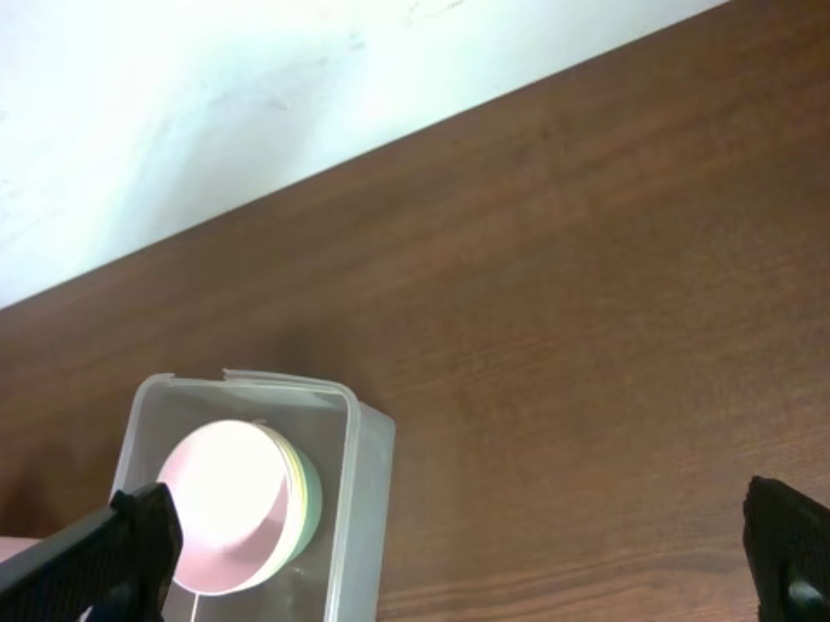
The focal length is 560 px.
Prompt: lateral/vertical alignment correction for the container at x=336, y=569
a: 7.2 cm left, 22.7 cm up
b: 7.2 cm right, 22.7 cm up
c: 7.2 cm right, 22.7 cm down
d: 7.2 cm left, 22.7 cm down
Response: d: 7.2 cm left, 22.7 cm down

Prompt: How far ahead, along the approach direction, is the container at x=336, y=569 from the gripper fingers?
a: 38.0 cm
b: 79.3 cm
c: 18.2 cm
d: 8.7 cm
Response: c: 18.2 cm

